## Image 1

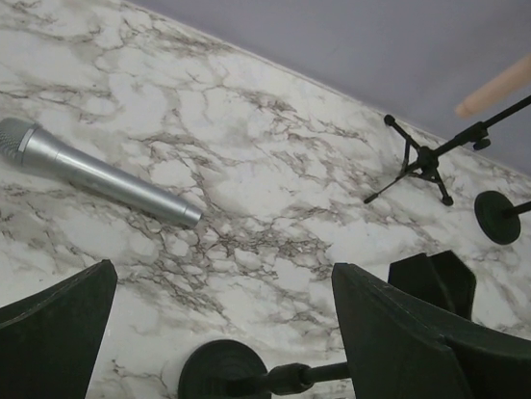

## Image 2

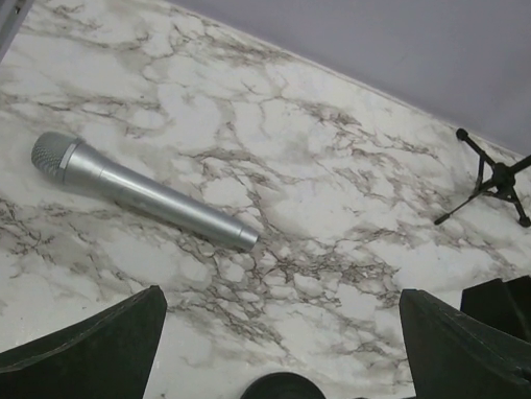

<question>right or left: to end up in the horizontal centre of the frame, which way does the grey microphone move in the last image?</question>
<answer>right</answer>
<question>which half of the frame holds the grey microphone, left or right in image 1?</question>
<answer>left</answer>
